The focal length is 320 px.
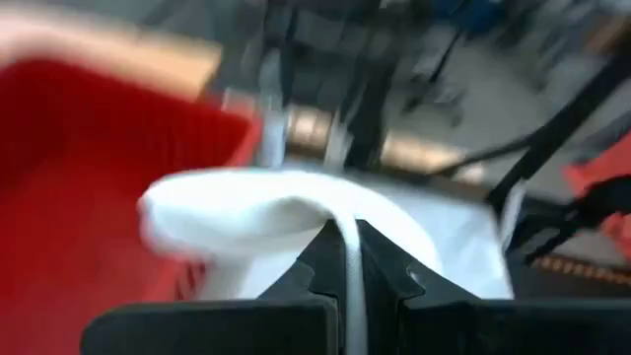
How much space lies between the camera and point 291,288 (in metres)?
0.062

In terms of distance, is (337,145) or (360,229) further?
(337,145)

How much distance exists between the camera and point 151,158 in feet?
2.039

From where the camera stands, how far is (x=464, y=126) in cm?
255.6

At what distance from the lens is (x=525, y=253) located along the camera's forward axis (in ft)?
2.914

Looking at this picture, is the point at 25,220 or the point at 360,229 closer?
the point at 360,229

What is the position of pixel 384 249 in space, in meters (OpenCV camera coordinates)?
(0.017, 0.017, 0.080)

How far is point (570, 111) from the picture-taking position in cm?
58.2

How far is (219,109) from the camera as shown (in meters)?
0.528

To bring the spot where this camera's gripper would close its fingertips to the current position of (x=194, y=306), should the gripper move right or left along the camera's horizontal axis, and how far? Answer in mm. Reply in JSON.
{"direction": "left", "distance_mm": 24}

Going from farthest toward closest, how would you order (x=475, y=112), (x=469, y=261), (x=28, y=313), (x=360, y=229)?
1. (x=475, y=112)
2. (x=469, y=261)
3. (x=28, y=313)
4. (x=360, y=229)

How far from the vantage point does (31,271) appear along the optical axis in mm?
500

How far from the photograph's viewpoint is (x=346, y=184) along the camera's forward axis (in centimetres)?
76.8

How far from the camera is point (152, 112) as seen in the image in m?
0.552

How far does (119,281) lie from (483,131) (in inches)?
106.23

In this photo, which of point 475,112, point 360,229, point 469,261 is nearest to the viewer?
point 360,229

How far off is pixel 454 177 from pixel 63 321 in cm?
83.6

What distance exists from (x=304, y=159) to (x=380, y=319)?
0.722 meters

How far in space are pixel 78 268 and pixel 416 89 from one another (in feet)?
9.024

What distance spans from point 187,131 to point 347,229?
53.7 cm

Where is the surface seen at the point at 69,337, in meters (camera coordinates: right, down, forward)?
(-0.363, 0.229, 0.461)

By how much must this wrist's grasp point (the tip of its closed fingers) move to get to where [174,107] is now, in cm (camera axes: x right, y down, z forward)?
(-25.5, -14.3, 43.0)

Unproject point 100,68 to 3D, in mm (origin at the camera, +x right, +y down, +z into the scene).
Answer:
(-355, -183, 514)

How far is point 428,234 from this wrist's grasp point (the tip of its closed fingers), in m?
0.673

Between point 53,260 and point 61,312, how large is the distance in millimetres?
90

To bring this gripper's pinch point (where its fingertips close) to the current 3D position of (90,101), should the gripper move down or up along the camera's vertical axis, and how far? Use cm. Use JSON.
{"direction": "up", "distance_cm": 15.9}

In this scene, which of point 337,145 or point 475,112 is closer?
point 337,145
